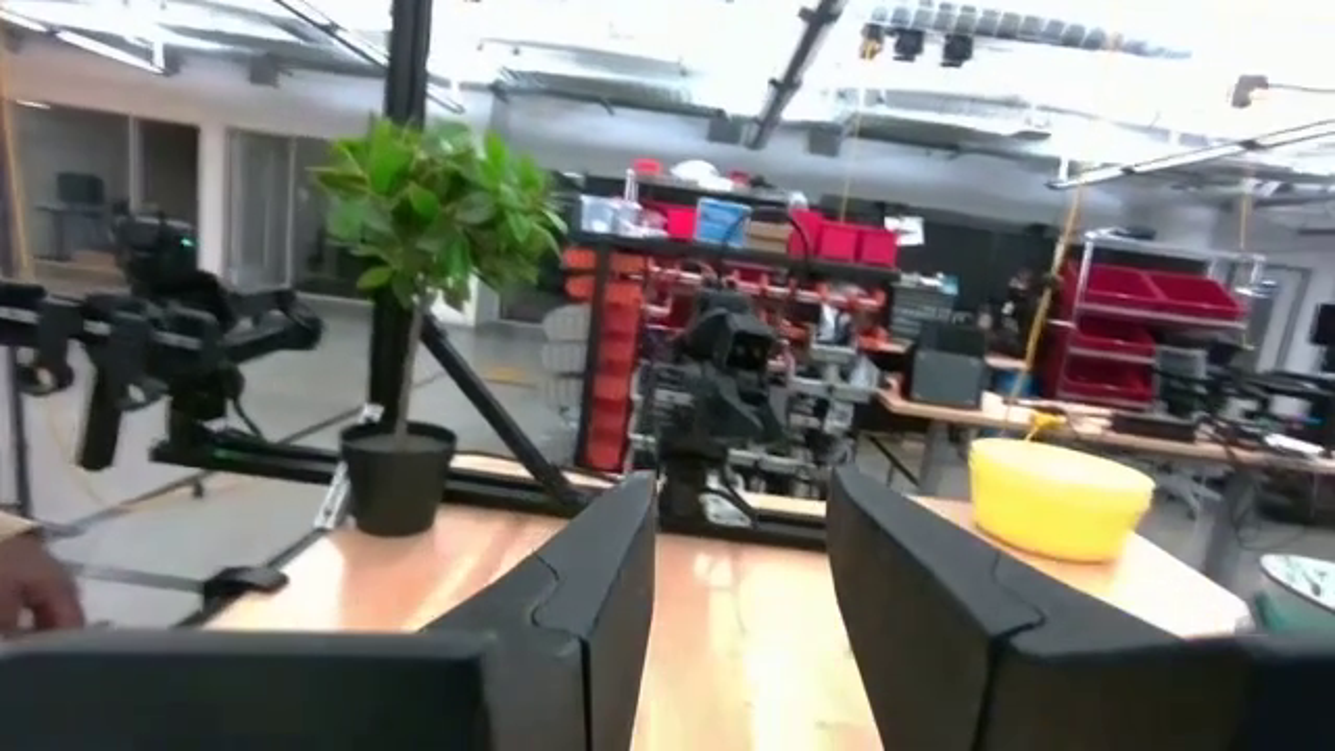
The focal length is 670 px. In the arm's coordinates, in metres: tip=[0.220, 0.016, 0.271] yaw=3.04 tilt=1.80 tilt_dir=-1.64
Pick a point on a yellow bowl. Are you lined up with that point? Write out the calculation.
Yellow bowl: at (1058, 499)
Going straight down, the gripper lands: below the picture
Offset right in the picture ≈ 0.262 m
Offset up in the picture ≈ 0.329 m
Picture right, in the arm's axes = (cos(yaw), sin(yaw)) = (cos(3.04), sin(3.04)) = (-0.995, 0.101)
Picture up, in the arm's axes = (-sin(yaw), cos(yaw)) = (-0.101, -0.995)
Move = offset right × picture right + offset up × picture up = 0.262 × (-0.995, 0.101) + 0.329 × (-0.101, -0.995) = (-0.294, -0.301) m
Goal = tip + move = (0.220, 0.016) + (-0.294, -0.301) = (-0.074, -0.285) m
Length of the move = √((-0.294)² + (-0.301)²) = 0.421 m
Lined up (within 0.02 m)? 0.421 ≥ 0.02, so no
